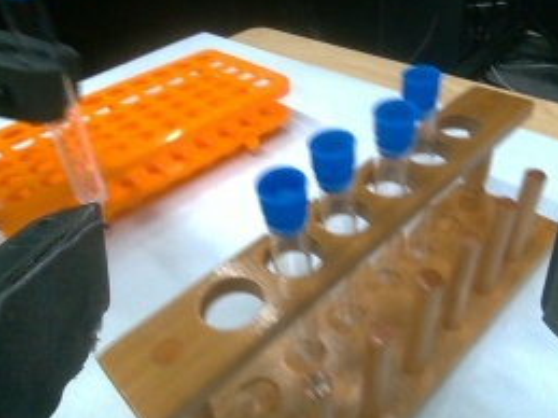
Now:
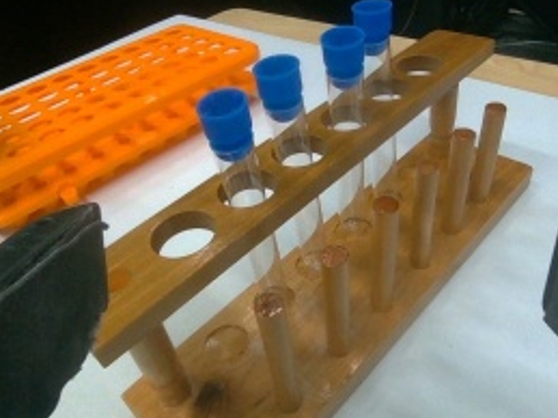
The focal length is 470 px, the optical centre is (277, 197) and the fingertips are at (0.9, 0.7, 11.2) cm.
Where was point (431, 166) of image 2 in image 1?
[474, 239]
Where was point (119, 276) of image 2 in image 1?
[170, 347]
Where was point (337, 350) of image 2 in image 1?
[371, 415]
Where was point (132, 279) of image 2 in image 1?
[183, 350]
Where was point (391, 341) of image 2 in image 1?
[421, 405]
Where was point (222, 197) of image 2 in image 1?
[268, 261]
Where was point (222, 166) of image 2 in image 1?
[272, 234]
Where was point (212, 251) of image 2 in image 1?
[261, 325]
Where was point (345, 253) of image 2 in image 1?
[384, 322]
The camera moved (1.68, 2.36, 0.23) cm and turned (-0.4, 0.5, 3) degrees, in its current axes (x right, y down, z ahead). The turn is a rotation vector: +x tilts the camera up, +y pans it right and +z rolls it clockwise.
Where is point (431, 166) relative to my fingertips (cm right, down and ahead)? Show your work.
In image 1: (474, 239)
Lens distortion: small
With the camera's turn undone = (474, 239) rotated by (0.4, -0.5, -3) degrees = (471, 225)
Parallax in y = 225 - 166 = 59 px
Pixels from centre = 225 - 197 = 28 px
Depth = (focal length × move down - pixels from centre × move ahead) / parallax = (470 × 2.36 - 28 × 0.23) / 59 = (1109.2 - 6.44) / 59 = 1102.76 / 59 = 18.7 cm
Right of the camera = (x - centre x) × depth / focal length = (431 - 277) × 18.7 / 470 = 6.1 cm
Down from the camera = (y - centre y) × depth / focal length = (166 - 197) × 18.7 / 470 = -1.2 cm
Offset = (right, down, depth) - fingertips = (6.1, -1.2, 18.7) - (0.9, 0.7, 11.2) = (5.2, -1.9, 7.5) cm
Would the fingertips close on that exact spot? no
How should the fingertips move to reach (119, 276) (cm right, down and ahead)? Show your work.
In image 1: (170, 347)
Lens distortion: small
With the camera's turn undone = (170, 347) rotated by (0.4, -0.5, -3) degrees = (174, 349)
Parallax in y = 349 - 276 = 73 px
Pixels from centre = 349 - 197 = 152 px
Depth = (focal length × move down - pixels from centre × move ahead) / parallax = (470 × 2.36 - 152 × 0.23) / 73 = (1109.2 - 34.96) / 73 = 1074.24 / 73 = 14.7 cm
Right of the camera = (x - centre x) × depth / focal length = (119 - 277) × 14.7 / 470 = -4.9 cm
Down from the camera = (y - centre y) × depth / focal length = (276 - 197) × 14.7 / 470 = 2.5 cm
Offset = (right, down, depth) - fingertips = (-4.9, 2.5, 14.7) - (0.9, 0.7, 11.2) = (-5.8, 1.8, 3.5) cm
Would the fingertips close on that exact spot? no
